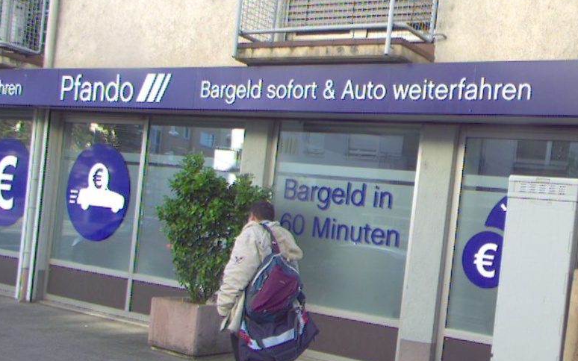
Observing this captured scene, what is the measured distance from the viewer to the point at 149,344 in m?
7.85

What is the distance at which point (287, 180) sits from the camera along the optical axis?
26.5 feet

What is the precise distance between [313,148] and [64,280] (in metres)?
3.82

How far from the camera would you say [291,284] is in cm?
491

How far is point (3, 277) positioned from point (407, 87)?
6915mm

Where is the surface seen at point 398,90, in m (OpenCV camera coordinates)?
(0.99, -0.77, 6.66)

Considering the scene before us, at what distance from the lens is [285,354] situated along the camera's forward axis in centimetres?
470

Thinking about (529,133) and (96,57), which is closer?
(529,133)

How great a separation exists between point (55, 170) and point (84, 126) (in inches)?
28.1

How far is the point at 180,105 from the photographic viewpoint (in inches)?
331

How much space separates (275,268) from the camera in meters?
4.94

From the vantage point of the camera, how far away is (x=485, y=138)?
262 inches

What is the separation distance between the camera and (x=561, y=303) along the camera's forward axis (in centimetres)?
456

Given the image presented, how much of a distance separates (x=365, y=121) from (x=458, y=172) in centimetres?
108

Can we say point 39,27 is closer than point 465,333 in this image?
No

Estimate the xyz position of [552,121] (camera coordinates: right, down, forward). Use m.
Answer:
(2.19, -0.49, 5.97)

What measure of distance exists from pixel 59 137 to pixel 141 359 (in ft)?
13.8

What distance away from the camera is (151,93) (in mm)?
8734

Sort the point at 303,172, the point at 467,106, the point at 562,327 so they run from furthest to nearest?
1. the point at 303,172
2. the point at 467,106
3. the point at 562,327

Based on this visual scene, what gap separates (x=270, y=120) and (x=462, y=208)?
2.38 meters

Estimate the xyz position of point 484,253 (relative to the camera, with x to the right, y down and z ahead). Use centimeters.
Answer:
(177, 62, 651)

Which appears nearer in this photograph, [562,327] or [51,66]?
[562,327]

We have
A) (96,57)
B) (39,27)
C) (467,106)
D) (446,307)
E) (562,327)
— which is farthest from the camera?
(39,27)
